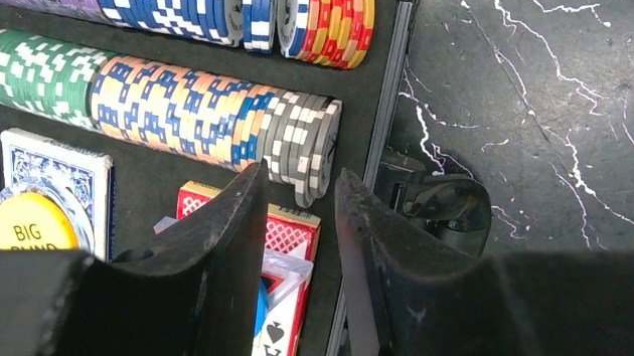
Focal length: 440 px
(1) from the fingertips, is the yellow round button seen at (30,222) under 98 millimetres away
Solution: no
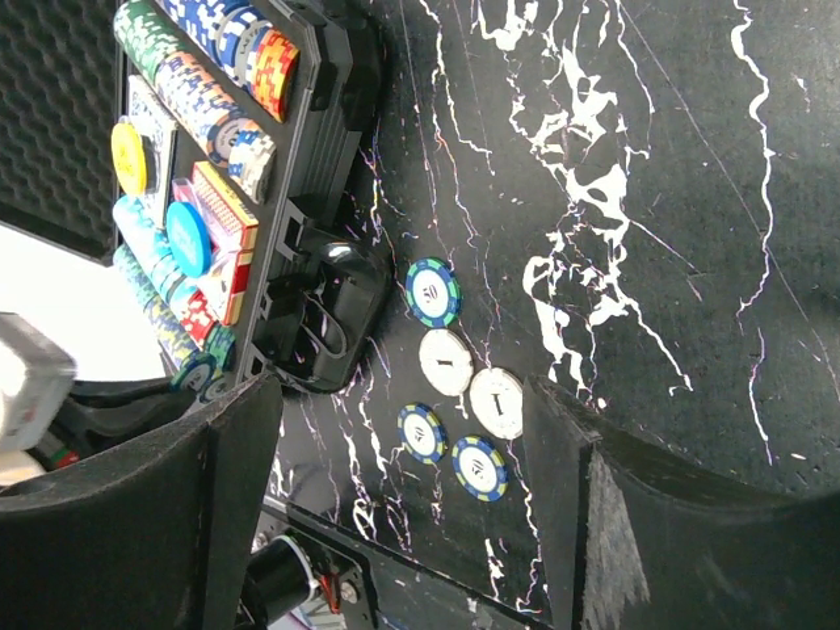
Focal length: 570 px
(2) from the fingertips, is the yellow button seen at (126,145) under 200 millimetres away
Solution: no
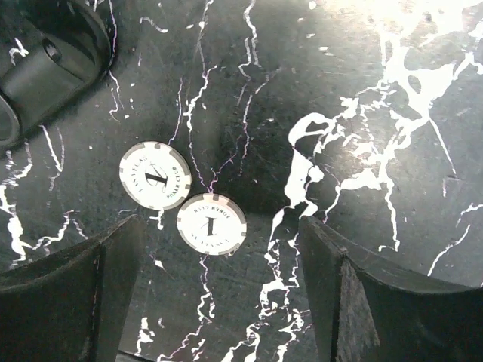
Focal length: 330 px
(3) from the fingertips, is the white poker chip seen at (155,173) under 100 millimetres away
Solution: yes
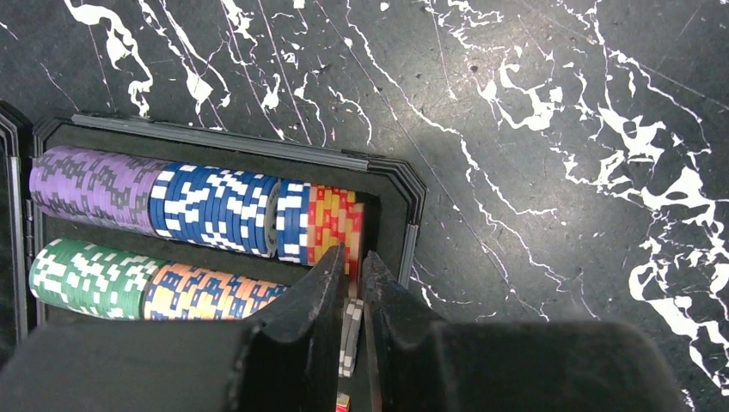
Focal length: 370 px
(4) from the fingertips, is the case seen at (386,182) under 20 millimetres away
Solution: no
